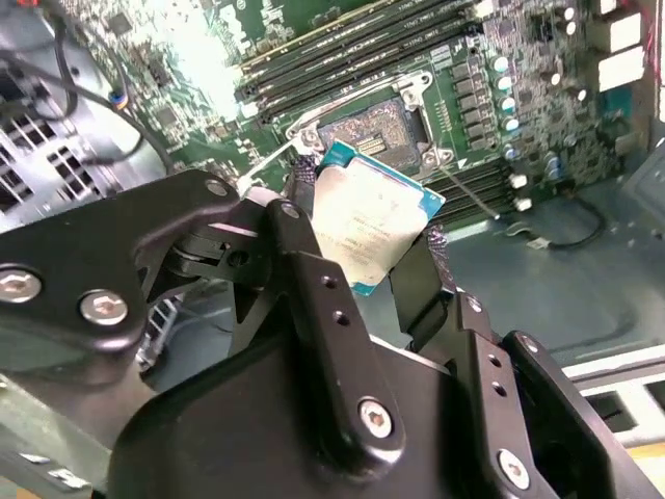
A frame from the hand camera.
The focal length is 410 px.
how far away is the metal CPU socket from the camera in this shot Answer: It's roughly 27.8 centimetres from the lens.
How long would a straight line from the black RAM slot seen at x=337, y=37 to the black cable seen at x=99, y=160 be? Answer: 20.1 centimetres or so.
